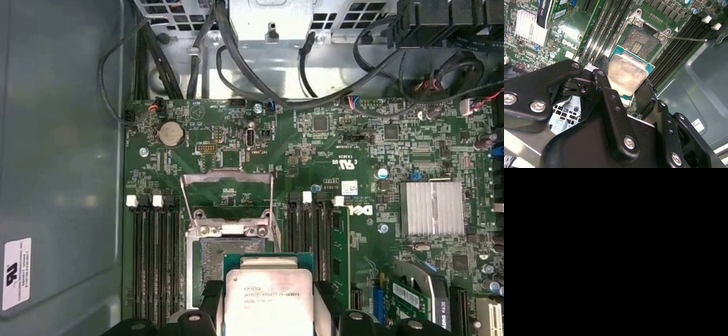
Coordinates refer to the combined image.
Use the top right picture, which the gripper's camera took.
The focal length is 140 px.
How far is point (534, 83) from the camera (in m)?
0.070
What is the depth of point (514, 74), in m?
0.261
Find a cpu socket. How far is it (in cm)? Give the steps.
Position in the image: (640, 39)
Edges: (623, 24), (663, 48)
Apparent size = √((663 - 623)² + (48 - 24)²) = 47 px
True size ≈ 7.7 cm
Depth = focal length · true size / apparent size = 140 · 7.7 / 47 = 22.9 cm
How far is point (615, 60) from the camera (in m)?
0.135
